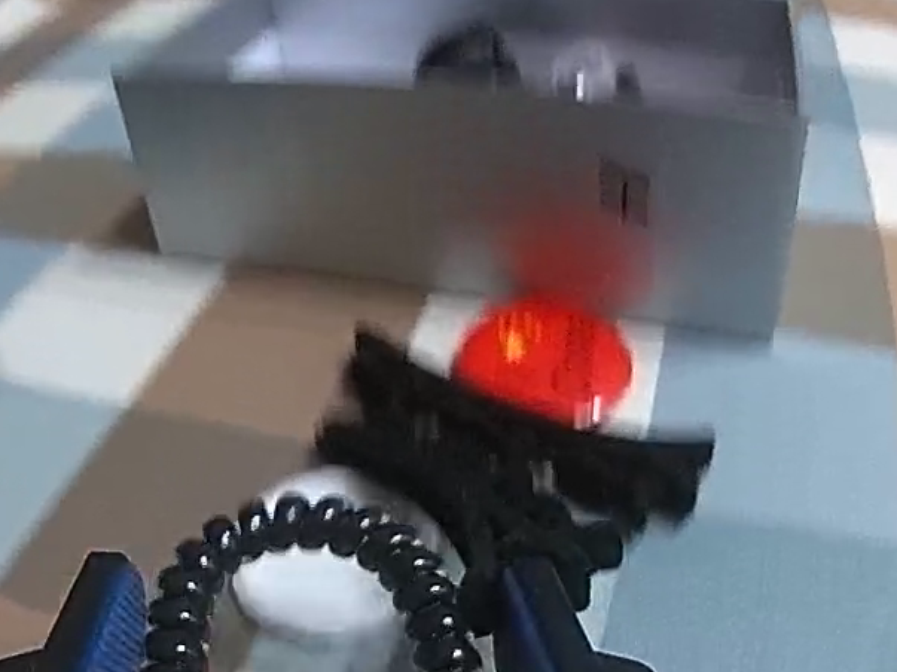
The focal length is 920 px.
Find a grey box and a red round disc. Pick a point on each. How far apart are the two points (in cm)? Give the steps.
Grey box: at (284, 128), depth ≈ 23.2 cm
Red round disc: at (549, 357), depth ≈ 21.3 cm
Gap in the image plane ≈ 8.6 cm
Depth gap = 23.2 - 21.3 = 1.9 cm
Distance = √(gap in the image plane² + depth gap²) = √(8.6² + 1.9²) = 8.8 cm
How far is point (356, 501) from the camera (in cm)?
18.3
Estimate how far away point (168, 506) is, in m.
0.202
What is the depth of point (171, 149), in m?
0.251
